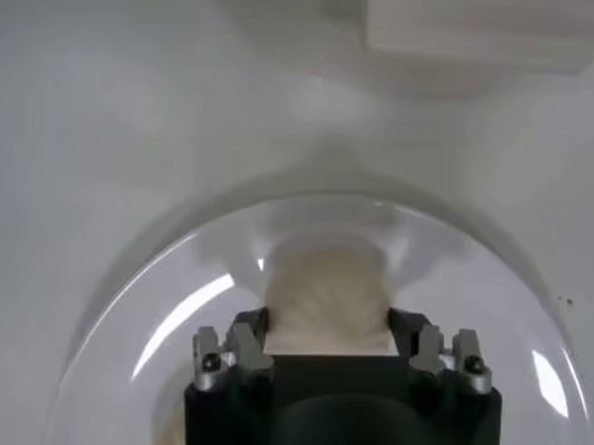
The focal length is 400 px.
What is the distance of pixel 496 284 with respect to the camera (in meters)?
0.234

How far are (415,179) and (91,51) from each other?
8.88 inches

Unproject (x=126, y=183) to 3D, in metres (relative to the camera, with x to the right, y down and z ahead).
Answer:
(-0.107, -0.025, 0.252)

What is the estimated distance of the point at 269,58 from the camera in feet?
0.851

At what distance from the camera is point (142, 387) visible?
24.0cm

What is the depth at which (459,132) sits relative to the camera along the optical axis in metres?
0.261

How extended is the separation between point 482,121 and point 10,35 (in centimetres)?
31.3

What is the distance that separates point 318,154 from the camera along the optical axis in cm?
25.6

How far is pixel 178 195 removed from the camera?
25.2 cm

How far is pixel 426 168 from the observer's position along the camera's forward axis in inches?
10.16

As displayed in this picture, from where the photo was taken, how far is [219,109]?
0.841 ft

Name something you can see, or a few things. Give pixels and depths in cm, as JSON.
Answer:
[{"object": "plate", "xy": [500, 302], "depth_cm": 23.5}]

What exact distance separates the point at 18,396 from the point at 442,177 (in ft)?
0.972

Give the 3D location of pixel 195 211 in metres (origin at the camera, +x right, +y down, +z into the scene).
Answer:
(-0.063, -0.007, 0.251)

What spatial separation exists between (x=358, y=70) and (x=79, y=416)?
275 millimetres
